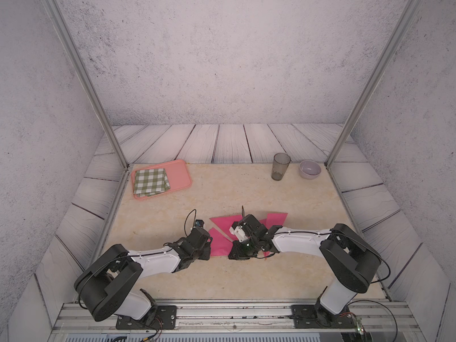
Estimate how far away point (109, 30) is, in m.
0.78
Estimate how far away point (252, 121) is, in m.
1.08
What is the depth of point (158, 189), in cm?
111.0
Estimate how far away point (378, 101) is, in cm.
89.9
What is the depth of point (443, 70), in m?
0.64
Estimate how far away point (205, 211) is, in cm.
103.6
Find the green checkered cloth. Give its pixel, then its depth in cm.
(147, 183), 113.9 cm
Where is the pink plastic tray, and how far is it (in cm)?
(178, 171), 120.6 cm
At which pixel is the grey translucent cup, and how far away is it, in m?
(281, 162), 1.070 m
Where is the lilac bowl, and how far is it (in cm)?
(308, 169), 116.5 cm
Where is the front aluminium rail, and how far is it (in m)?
(192, 317), 0.758 m
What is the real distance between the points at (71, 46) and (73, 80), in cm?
11.6
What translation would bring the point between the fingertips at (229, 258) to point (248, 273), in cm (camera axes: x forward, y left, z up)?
-1.9, -7.7, -5.2
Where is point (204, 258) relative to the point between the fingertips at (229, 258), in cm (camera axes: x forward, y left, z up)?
-5.7, 9.6, 2.0
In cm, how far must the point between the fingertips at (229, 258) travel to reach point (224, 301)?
15.5
